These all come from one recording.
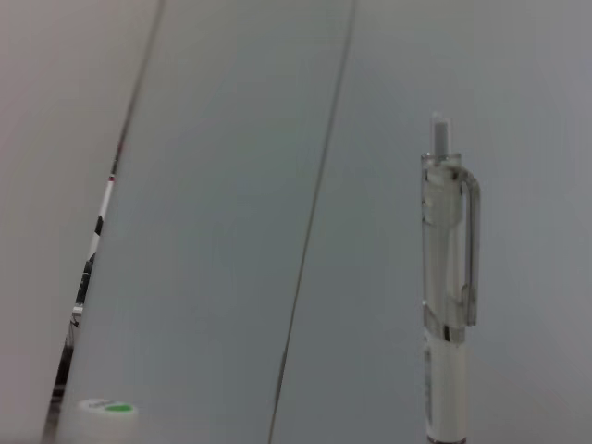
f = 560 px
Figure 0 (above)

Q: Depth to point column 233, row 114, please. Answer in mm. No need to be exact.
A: 700 millimetres.
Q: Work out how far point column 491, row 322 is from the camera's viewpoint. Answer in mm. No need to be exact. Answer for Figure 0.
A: 419 millimetres.
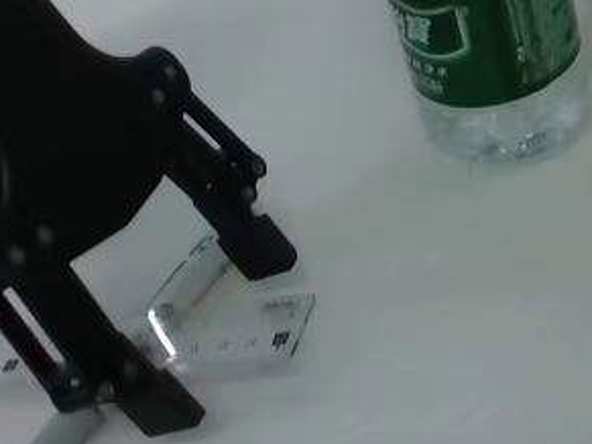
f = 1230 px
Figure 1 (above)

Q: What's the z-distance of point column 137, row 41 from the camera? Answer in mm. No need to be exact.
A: 570 millimetres.
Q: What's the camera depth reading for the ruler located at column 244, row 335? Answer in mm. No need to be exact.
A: 391 millimetres.
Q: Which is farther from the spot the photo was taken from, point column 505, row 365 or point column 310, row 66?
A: Point column 310, row 66.
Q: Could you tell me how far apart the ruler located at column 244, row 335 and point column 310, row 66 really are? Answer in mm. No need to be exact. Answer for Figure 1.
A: 157 millimetres.
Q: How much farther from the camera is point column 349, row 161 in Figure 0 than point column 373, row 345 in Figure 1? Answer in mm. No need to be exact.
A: 175 millimetres.
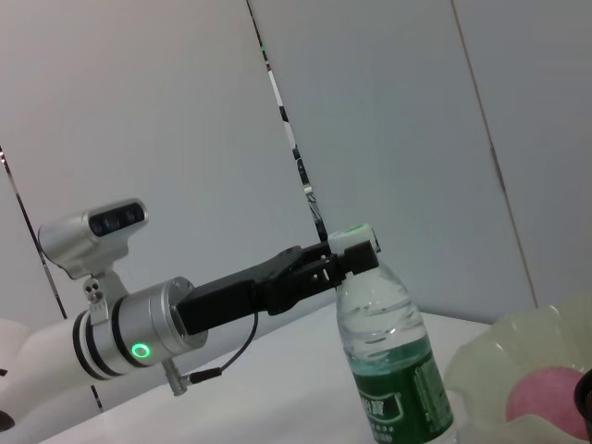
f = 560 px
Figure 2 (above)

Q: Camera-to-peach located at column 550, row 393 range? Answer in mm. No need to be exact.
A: 379 millimetres.
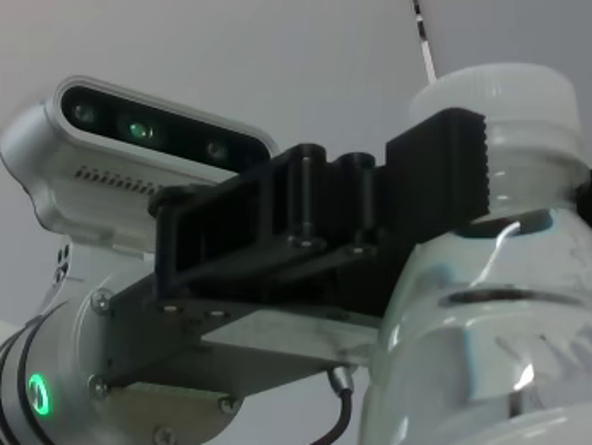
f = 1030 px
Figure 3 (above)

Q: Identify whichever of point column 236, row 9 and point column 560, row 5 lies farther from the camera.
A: Point column 236, row 9.
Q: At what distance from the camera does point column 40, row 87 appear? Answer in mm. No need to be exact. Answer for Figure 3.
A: 796 millimetres.
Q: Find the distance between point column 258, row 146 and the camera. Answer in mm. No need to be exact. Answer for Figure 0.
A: 653 millimetres.
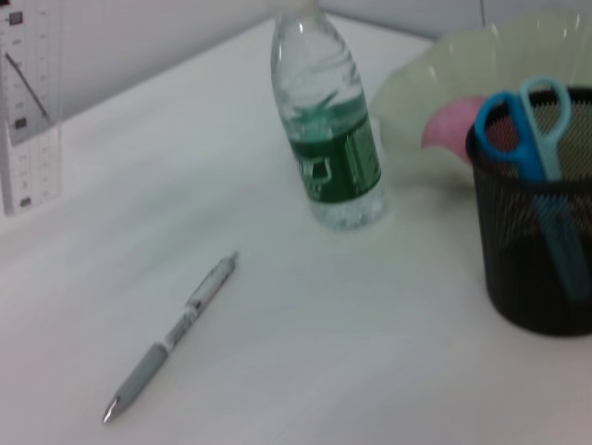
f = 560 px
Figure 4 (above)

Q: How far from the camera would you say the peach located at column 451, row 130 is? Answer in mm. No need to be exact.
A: 395 millimetres.
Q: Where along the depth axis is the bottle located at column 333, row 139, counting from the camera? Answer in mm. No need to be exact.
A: 375 millimetres.
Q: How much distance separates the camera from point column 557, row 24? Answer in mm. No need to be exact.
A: 464 millimetres.
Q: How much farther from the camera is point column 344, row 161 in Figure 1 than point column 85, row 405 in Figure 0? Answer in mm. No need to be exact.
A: 165 millimetres.
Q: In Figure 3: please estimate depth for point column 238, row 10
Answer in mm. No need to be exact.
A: 850 millimetres.
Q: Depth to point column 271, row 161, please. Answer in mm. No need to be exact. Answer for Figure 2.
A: 918 millimetres.
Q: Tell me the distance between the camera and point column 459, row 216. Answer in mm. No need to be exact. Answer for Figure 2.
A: 653 millimetres.
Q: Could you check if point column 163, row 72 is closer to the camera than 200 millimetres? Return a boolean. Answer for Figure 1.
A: False
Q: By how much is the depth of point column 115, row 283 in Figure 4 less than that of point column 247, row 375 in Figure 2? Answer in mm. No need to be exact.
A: 288 millimetres.
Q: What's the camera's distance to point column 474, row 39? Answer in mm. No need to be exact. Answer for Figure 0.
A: 491 millimetres.
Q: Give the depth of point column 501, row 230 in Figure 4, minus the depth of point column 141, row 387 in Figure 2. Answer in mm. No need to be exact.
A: -552 millimetres.
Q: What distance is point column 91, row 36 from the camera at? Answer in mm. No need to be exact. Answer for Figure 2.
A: 806 millimetres.
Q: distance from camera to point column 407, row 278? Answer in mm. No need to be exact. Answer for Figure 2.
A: 796 millimetres.
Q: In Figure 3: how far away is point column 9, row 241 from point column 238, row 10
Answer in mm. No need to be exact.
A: 260 millimetres.
